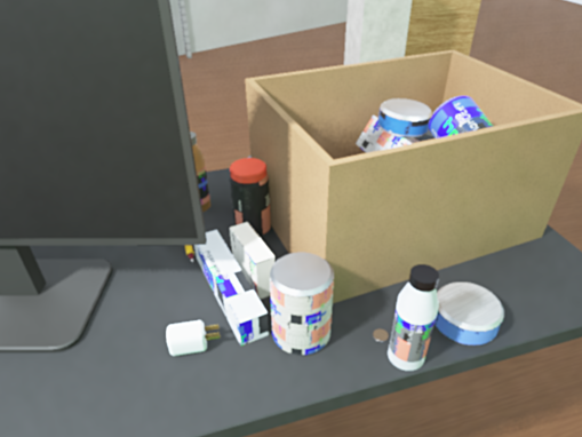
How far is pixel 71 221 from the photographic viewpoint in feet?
1.808

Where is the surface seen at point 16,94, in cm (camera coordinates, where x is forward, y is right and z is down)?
(46.1, -27.0, -12.2)

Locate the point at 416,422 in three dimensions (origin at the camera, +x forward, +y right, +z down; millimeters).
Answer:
(1135, 317, 515)

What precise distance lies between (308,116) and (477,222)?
33.0cm

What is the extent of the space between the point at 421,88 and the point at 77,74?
61.2cm

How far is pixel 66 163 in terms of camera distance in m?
0.505

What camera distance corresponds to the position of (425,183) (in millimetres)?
573

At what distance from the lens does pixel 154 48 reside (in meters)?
0.434

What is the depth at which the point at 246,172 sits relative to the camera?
0.692 metres

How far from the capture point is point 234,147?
2.370 meters

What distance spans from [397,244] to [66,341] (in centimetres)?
44.2

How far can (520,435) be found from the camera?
1103mm

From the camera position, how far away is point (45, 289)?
2.123ft

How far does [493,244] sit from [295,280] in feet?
1.202

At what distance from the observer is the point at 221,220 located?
31.34 inches

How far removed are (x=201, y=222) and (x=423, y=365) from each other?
1.046 ft

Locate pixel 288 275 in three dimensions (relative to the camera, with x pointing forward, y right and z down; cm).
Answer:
(52.0, -0.2, 6.4)
